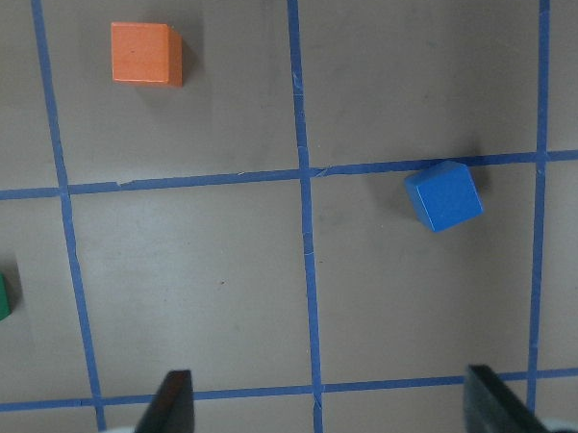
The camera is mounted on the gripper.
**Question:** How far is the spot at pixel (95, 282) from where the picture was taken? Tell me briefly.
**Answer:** Close to 472mm.

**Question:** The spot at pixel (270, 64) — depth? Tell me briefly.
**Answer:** The camera is 429mm from the spot at pixel (270, 64).

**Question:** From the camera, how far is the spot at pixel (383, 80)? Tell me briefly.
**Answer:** About 430mm from the camera.

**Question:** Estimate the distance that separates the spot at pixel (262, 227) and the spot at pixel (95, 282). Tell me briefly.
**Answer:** About 185mm, straight-line.

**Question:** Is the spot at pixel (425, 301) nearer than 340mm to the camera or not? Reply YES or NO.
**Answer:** NO.

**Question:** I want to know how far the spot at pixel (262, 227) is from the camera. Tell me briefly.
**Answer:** Looks like 459mm.

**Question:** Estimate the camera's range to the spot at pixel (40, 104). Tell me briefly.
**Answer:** Maybe 438mm.

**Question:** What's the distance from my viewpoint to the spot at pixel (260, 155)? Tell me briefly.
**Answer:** I'd say 445mm.

